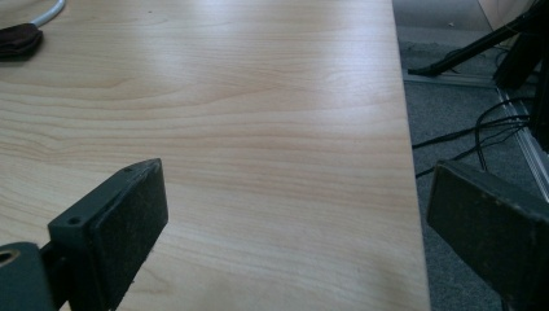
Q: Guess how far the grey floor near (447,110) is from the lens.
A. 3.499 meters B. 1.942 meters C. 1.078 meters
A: C
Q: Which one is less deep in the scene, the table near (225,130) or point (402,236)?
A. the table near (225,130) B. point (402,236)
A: B
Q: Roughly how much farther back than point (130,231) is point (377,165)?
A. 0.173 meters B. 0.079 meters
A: B
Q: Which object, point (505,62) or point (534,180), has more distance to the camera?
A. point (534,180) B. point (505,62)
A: B
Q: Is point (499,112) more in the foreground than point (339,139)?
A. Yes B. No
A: B
